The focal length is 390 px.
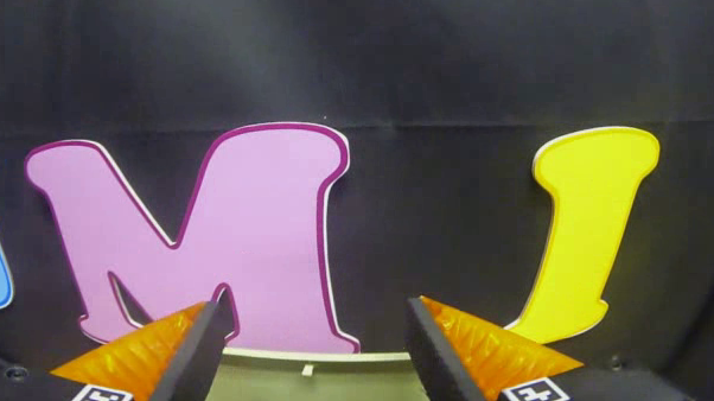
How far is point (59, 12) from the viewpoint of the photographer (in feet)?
0.83

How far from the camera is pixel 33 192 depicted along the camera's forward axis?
30.8cm

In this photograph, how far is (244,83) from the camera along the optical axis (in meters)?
0.29

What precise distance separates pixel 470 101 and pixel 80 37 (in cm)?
38.0

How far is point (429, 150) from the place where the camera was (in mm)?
310

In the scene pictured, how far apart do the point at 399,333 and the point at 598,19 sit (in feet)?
1.35

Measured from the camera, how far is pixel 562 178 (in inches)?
12.33

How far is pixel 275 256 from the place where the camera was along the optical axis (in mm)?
336

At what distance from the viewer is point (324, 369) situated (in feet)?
0.63

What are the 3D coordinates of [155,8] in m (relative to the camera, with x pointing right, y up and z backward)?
(-0.181, 0.193, -0.266)

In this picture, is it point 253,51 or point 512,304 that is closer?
point 253,51

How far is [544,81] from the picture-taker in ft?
0.96

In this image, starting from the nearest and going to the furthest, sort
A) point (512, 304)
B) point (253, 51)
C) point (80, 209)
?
point (253, 51)
point (80, 209)
point (512, 304)

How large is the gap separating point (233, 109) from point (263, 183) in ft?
0.25

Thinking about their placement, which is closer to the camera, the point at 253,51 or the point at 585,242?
the point at 253,51

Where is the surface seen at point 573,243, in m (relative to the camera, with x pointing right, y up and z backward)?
(0.220, -0.058, -0.338)

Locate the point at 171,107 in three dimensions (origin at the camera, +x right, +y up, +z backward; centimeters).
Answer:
(-16.2, 8.9, -29.3)

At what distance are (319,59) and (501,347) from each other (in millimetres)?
268

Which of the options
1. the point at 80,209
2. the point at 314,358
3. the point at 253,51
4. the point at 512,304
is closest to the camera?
the point at 314,358

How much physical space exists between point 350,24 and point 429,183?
165 millimetres

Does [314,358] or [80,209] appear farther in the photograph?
[80,209]

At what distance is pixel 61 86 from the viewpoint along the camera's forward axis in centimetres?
27.8

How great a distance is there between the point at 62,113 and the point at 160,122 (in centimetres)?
12.3
